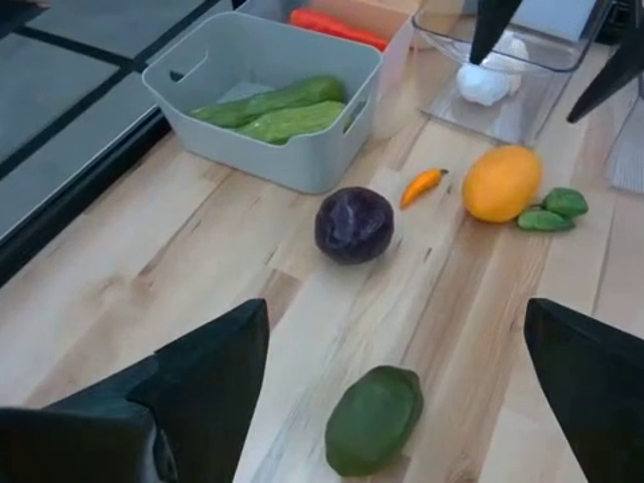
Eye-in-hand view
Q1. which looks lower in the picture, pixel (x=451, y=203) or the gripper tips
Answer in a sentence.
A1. In the picture, the gripper tips appear lower than pixel (x=451, y=203).

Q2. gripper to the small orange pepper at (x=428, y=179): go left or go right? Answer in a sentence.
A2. To bring the tool in line with the small orange pepper at (x=428, y=179), nudge it right.

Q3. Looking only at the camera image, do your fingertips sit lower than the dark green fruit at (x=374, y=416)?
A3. No.

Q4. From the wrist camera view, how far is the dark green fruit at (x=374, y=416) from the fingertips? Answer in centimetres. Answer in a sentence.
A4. The dark green fruit at (x=374, y=416) sits 17.5cm from the gripper's fingertips.

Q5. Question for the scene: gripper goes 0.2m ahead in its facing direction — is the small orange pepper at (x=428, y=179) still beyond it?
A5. Yes

